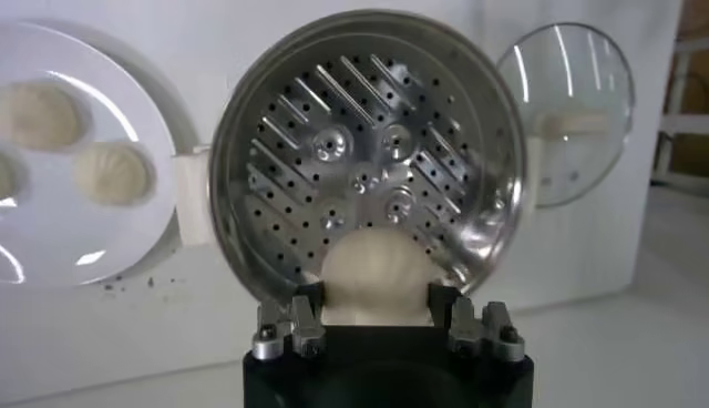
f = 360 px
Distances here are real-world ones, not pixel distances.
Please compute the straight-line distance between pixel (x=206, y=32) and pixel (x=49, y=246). 35.0 centimeters.
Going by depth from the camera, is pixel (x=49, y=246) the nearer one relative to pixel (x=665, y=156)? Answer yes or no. Yes.
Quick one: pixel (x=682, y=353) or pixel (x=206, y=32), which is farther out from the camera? Pixel (x=682, y=353).
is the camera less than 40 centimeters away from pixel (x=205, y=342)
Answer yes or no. No.
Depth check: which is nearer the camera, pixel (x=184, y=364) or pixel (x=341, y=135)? Pixel (x=341, y=135).
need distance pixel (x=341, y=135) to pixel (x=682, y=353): 60.7 centimeters.
